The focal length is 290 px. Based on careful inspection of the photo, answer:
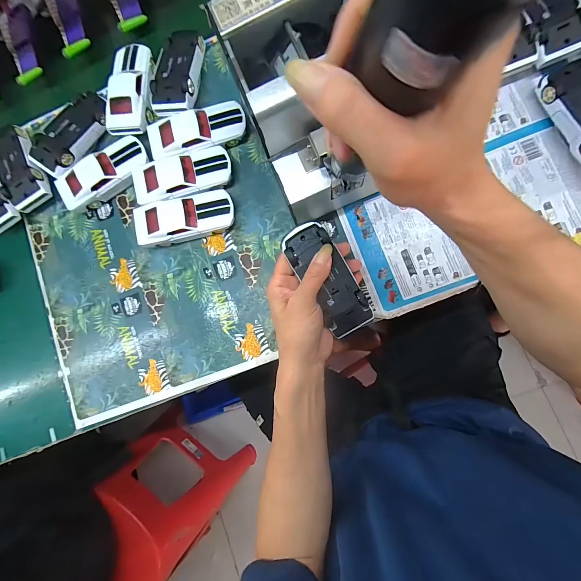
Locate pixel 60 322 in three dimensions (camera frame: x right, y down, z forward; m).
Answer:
(-0.324, 0.045, 0.412)

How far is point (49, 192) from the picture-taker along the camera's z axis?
406 millimetres

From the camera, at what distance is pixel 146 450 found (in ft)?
2.666

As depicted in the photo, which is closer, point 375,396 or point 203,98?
point 203,98

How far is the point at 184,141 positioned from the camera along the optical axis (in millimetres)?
376

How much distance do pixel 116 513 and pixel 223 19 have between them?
0.868 m

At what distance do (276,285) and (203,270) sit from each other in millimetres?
129

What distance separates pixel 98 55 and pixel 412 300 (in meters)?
0.623

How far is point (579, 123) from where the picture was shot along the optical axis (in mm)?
311

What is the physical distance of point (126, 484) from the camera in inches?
27.43

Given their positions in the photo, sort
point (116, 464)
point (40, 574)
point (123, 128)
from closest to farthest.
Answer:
point (123, 128) → point (40, 574) → point (116, 464)

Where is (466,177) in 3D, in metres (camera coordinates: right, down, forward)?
(0.093, -0.059, 0.154)

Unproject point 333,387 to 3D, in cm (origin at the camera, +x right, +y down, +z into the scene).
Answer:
(9.0, 20.2, 61.3)

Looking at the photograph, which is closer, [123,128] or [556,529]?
[556,529]

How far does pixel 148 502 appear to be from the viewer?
70.3cm

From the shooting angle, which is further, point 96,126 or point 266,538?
point 96,126

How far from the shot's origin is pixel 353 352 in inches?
34.54

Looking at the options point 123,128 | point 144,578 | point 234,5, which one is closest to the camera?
point 234,5

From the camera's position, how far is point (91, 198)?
0.390m

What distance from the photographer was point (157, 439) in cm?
86.9

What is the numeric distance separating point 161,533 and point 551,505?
756 mm

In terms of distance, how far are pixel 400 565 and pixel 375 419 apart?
0.702 feet

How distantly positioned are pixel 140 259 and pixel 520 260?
1.368ft
